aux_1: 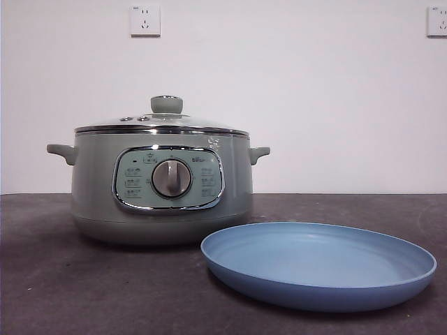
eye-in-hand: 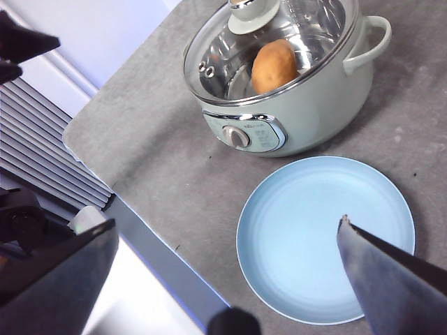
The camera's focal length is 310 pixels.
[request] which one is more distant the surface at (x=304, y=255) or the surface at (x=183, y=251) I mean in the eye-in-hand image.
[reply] The surface at (x=183, y=251).
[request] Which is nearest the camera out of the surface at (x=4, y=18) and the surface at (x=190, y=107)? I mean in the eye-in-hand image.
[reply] The surface at (x=4, y=18).
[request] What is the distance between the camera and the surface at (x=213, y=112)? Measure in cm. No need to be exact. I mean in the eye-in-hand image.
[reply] 41 cm.
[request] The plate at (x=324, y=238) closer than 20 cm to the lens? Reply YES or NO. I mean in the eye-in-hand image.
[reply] NO.
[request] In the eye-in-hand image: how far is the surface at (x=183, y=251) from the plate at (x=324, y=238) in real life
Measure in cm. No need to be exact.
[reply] 21 cm.
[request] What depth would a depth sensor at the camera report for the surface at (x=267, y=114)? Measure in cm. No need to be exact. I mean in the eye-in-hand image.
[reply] 37 cm.
